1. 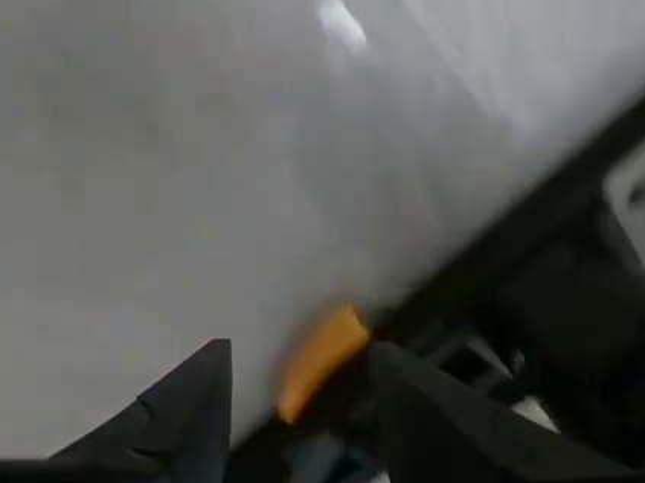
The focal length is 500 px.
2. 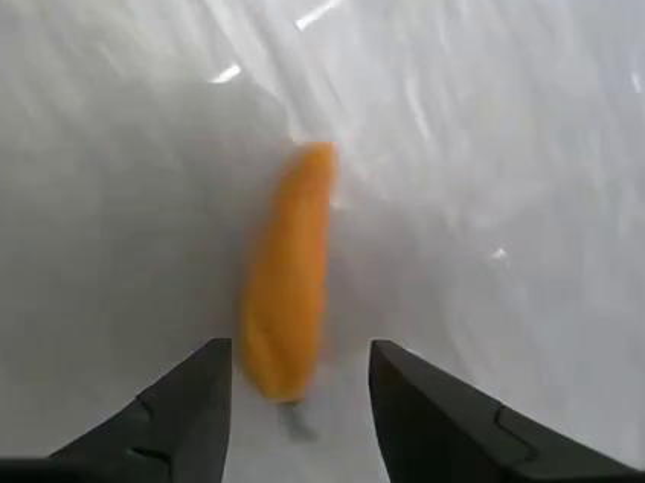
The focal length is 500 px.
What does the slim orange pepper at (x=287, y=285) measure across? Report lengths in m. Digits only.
0.018
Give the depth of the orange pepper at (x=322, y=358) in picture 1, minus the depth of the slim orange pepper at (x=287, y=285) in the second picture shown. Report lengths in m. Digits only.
0.092
